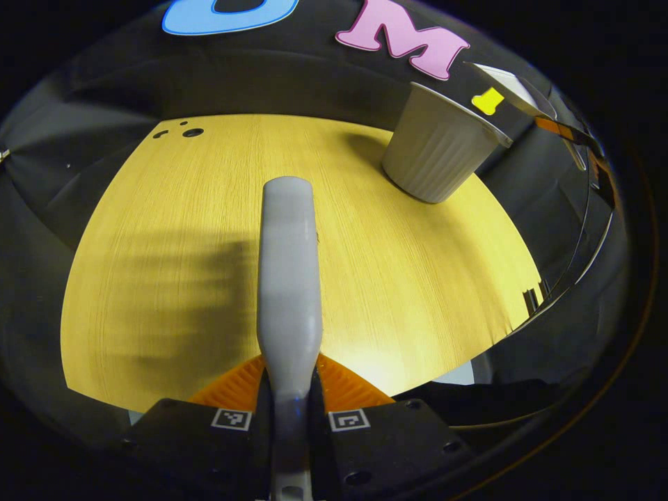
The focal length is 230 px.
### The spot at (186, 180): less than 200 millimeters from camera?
no

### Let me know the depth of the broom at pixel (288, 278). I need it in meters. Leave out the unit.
0.113

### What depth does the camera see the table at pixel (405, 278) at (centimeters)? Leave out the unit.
31.2

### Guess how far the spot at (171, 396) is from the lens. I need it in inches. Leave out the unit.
5.3

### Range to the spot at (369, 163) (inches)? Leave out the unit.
18.3

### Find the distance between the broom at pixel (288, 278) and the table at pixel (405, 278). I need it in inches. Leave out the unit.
9.4

